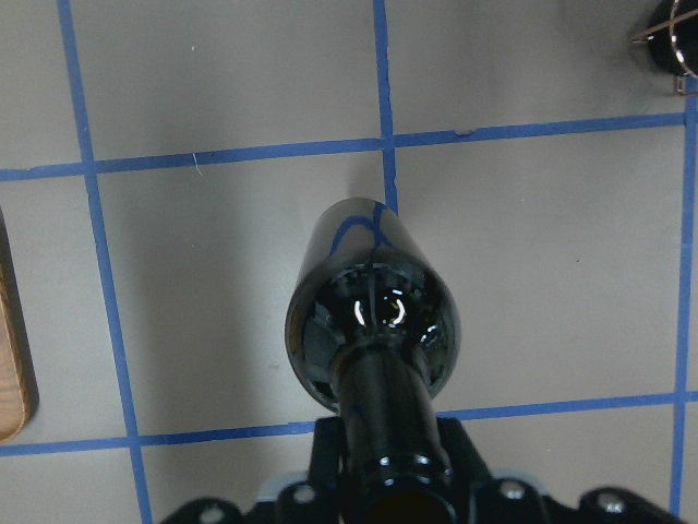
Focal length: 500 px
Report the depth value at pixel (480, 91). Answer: Its depth is about 40.1 cm.
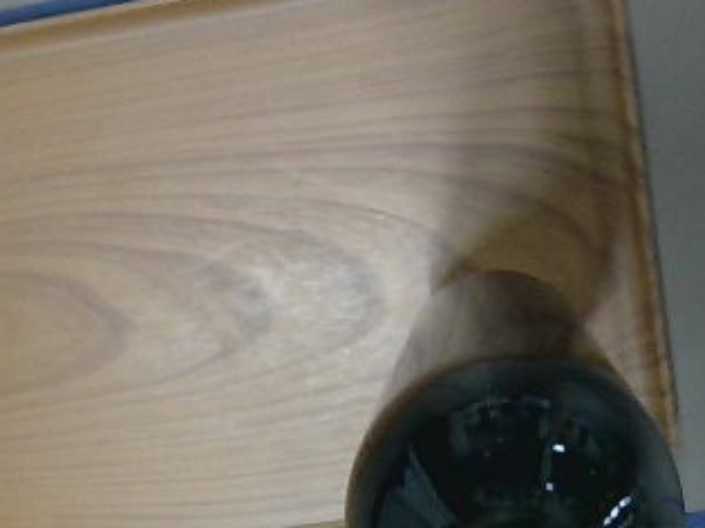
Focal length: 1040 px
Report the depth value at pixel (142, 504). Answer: Its depth is about 43.9 cm.
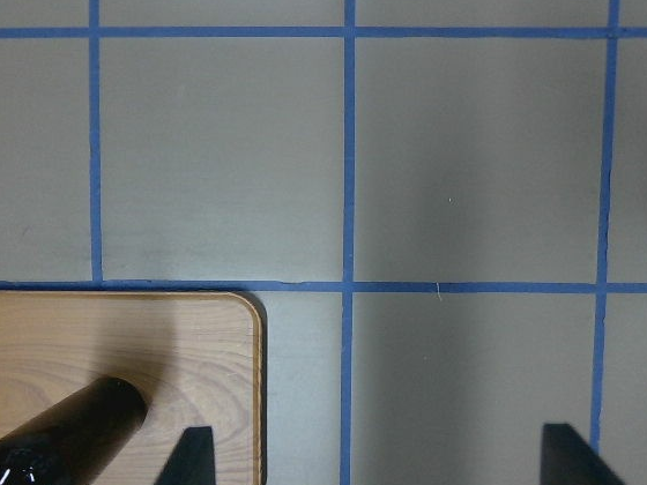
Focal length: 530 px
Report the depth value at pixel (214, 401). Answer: Its depth is about 52.6 cm.
